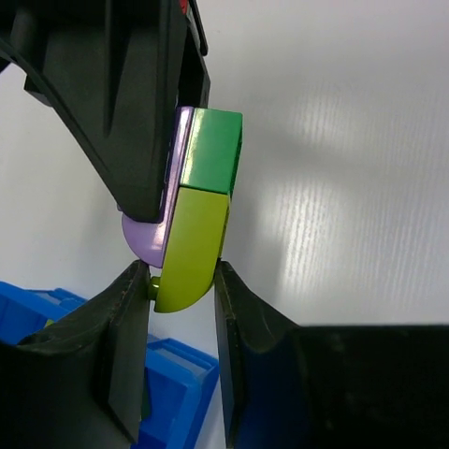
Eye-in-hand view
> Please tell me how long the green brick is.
1.1 inches
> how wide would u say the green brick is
0.7 inches
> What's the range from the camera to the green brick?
5.0 inches
